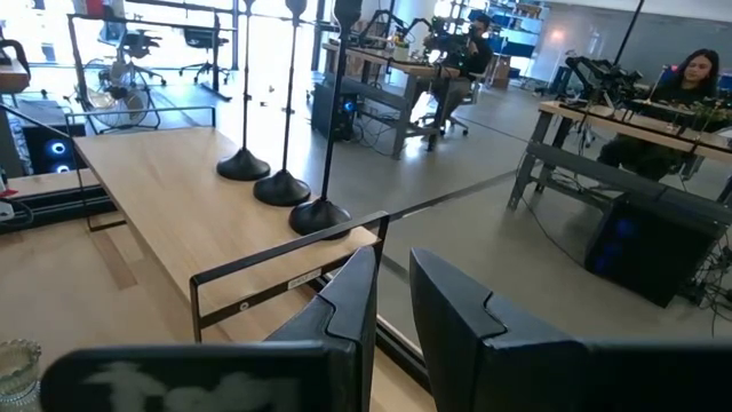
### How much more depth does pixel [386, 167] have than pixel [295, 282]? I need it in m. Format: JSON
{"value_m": 2.93}

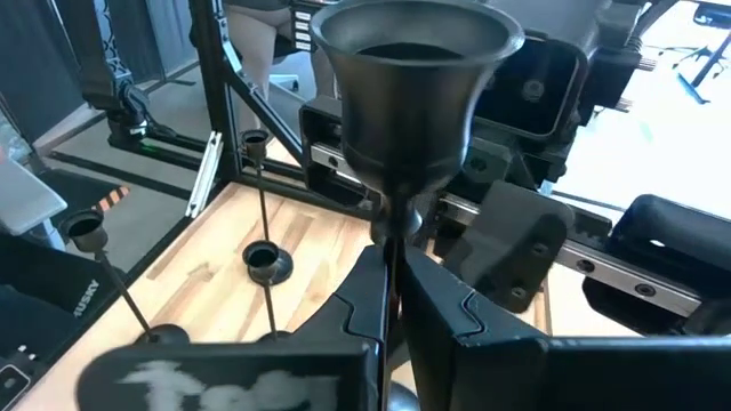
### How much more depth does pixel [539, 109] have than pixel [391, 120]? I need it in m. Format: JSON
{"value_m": 0.06}

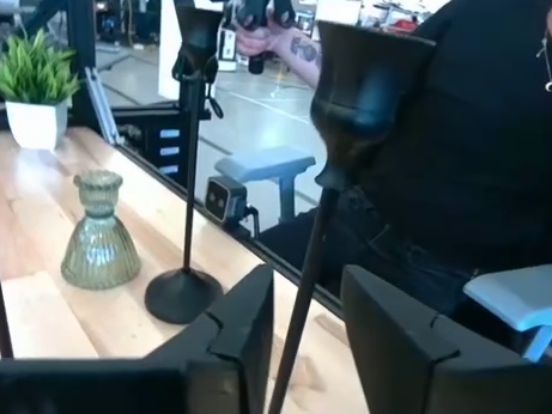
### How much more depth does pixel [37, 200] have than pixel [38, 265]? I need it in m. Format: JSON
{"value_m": 0.07}

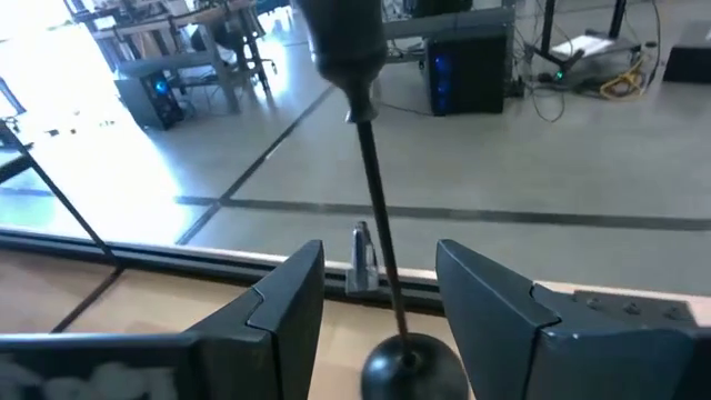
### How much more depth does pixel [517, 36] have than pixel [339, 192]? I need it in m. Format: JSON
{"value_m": 0.47}

